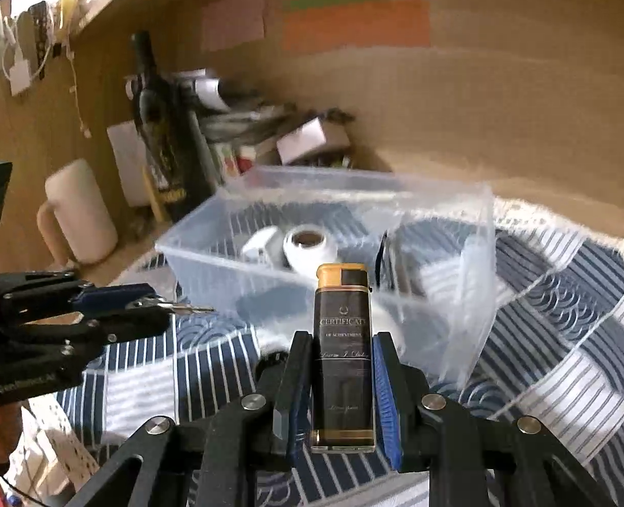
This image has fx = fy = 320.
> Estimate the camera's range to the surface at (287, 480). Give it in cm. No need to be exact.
Roughly 15 cm.
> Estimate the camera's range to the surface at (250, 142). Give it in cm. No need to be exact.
Roughly 39 cm.
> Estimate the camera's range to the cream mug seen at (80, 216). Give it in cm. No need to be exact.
Roughly 37 cm.
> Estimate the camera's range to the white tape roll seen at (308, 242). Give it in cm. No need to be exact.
Roughly 28 cm.
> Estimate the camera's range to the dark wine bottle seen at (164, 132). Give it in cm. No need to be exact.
Roughly 35 cm.
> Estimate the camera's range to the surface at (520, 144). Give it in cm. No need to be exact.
Roughly 30 cm.
